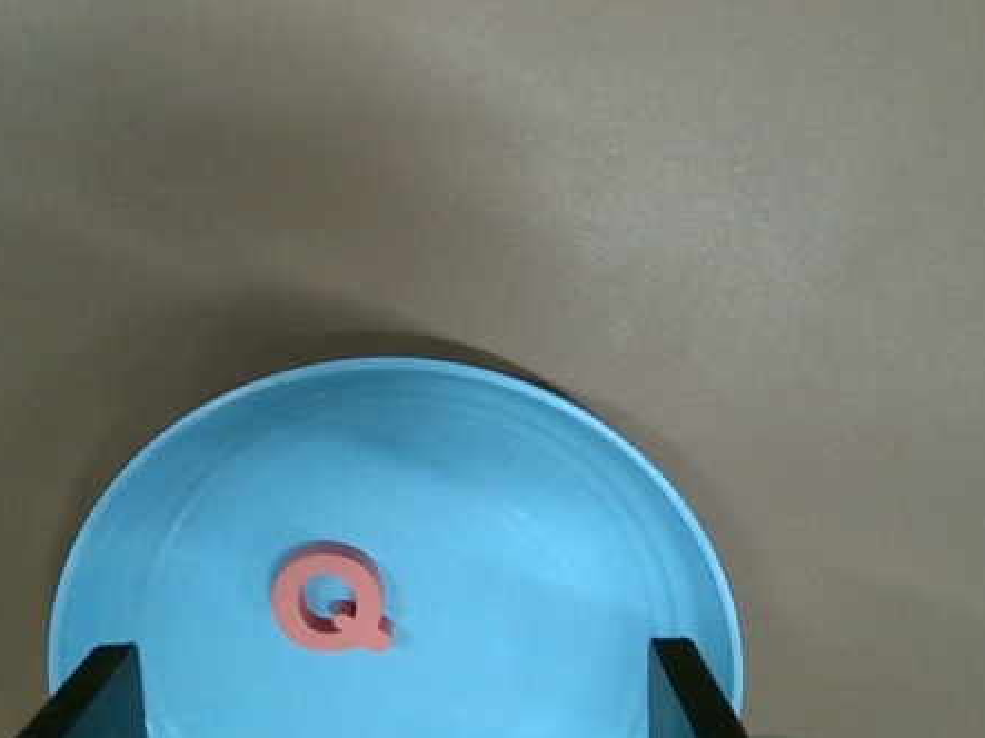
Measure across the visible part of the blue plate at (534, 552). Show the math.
True size ≈ 18.8 cm
Edges: (54, 613), (734, 613)
Size in the image = 734 - 54 = 680 px
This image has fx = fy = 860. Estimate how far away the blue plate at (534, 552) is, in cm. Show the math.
Depth = focal length · true size / size in the image = 860 · 18.8 / 680 = 23.8 cm
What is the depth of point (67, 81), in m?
0.234
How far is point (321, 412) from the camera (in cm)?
24.1
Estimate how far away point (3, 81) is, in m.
0.234
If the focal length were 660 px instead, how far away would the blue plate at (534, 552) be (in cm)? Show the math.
Depth = focal length · true size / size in the image = 660 · 18.8 / 680 = 18.2 cm
